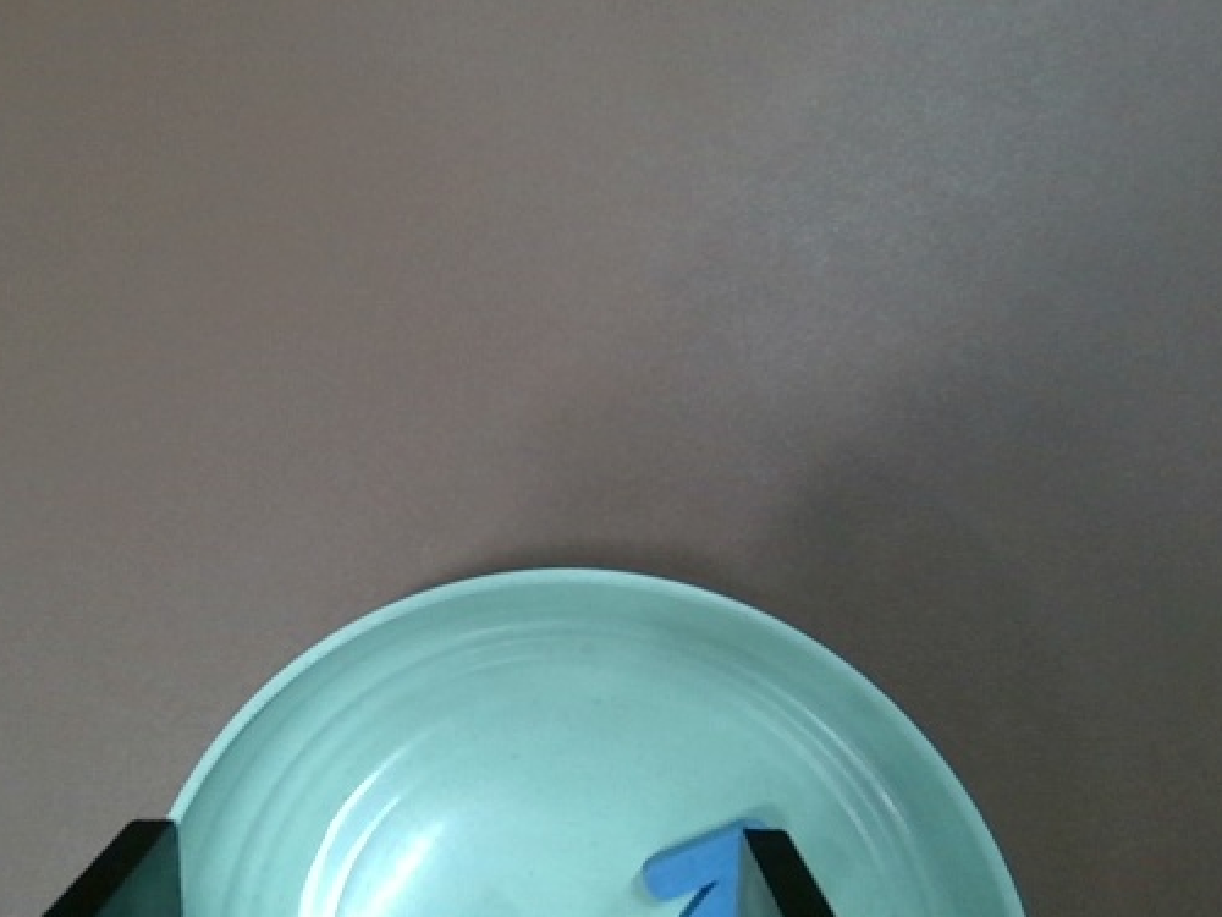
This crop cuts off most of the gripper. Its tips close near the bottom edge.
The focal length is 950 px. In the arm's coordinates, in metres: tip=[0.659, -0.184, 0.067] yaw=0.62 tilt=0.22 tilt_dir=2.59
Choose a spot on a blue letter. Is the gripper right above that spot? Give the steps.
Blue letter: at (692, 879)
Spot straight below the gripper: (504, 803)
Offset right in the image: about 0.044 m
Offset up in the image: about -0.016 m
Image right, in the arm's axes = (cos(yaw), sin(yaw)) = (cos(0.62), sin(0.62)) = (0.814, 0.581)
Image up, in the arm's axes = (-sin(yaw), cos(yaw)) = (-0.581, 0.814)
Move = offset right * image right + offset up * image up = 0.044 * (0.814, 0.581) + (-0.016) * (-0.581, 0.814) = (0.045, 0.013) m
Goal = tip + move = (0.659, -0.184) + (0.045, 0.013) = (0.704, -0.171) m
Distance to move = sqrt(0.045^2 + 0.013^2) = 0.047 m
Lined up (within 0.02 m)? 0.047 >= 0.02, so no
